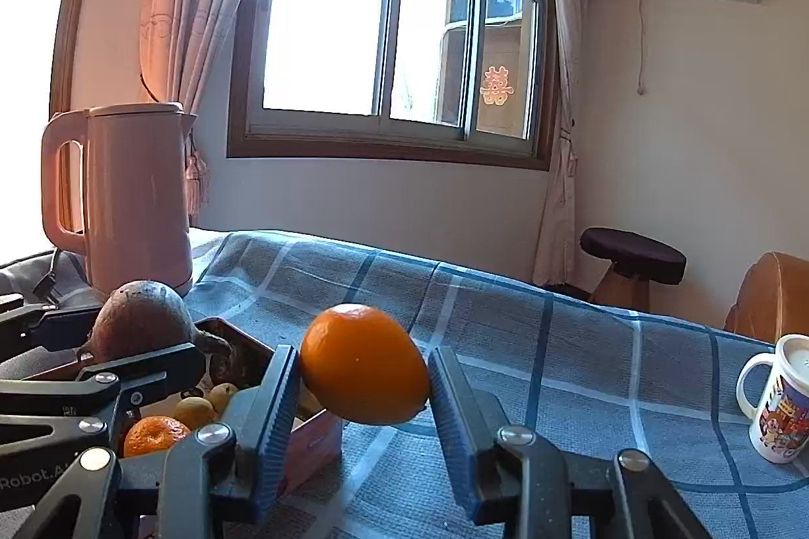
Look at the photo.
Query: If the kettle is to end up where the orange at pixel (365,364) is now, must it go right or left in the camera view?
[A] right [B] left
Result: A
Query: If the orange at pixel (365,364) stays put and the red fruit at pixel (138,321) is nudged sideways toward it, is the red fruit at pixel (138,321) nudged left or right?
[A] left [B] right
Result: B
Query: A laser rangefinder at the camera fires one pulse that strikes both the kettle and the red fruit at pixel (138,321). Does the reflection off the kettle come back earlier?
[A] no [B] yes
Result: A
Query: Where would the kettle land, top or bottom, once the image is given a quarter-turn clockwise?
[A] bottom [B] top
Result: B
